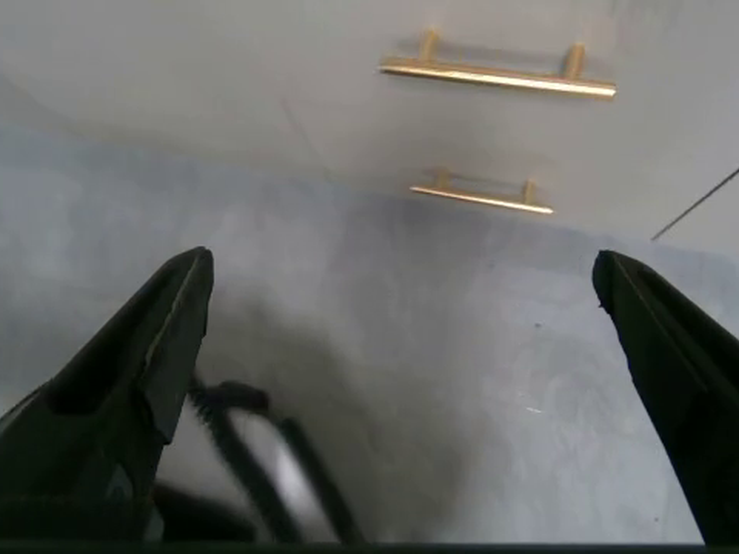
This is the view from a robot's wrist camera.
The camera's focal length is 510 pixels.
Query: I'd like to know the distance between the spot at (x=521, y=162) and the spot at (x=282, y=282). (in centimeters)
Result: 39.7 centimeters.
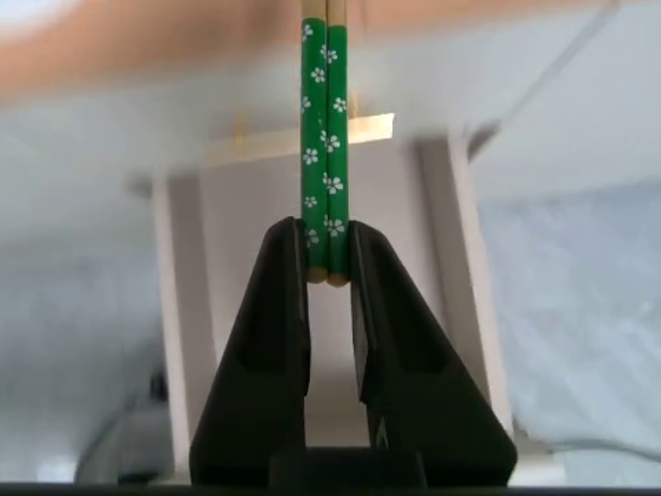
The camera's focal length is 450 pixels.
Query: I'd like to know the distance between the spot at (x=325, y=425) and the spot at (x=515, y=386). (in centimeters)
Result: 57.3 centimeters.
